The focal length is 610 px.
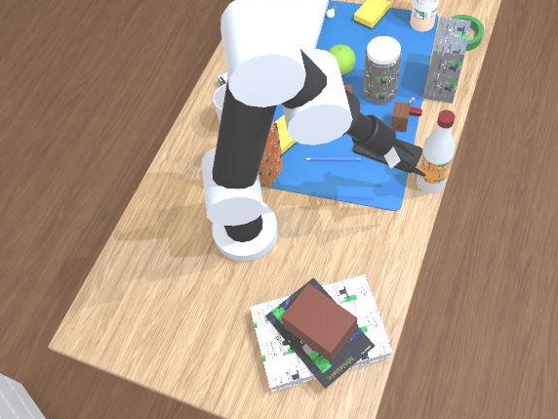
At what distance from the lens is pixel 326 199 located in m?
1.314

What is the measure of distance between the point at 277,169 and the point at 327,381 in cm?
47.4

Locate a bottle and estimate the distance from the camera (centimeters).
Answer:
(437, 154), 117.4 centimeters

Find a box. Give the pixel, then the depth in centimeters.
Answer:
[447, 59], 129.0 centimeters

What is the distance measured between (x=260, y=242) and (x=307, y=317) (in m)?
0.220

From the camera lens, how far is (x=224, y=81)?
57.58 inches

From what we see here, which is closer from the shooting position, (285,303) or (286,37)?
(286,37)

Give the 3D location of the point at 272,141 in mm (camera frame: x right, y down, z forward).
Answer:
(-13, -139, 1237)

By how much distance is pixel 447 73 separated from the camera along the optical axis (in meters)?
1.328

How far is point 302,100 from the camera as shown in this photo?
35.49 inches

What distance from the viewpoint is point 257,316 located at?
3.828ft

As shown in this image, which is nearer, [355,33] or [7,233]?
[355,33]

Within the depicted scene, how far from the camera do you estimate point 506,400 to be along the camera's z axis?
5.582 feet

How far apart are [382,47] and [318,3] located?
0.339 meters

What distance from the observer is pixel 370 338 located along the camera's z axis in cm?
112.7

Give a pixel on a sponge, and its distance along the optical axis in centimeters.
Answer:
(372, 12), 152.8 centimeters

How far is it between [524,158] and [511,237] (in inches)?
12.33

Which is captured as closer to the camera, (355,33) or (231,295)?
(231,295)

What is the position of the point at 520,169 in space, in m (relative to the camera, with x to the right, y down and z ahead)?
(0.822, -0.136, 2.053)

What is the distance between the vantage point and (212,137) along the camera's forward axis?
1.422 meters

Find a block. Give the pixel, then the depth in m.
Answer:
[400, 116], 1.334 m
